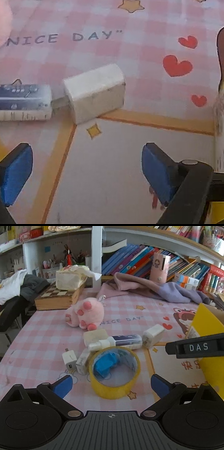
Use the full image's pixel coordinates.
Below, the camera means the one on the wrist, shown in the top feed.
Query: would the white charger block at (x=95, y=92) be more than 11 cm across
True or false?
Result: False.
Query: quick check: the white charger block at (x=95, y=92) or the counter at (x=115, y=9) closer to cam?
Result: white charger block
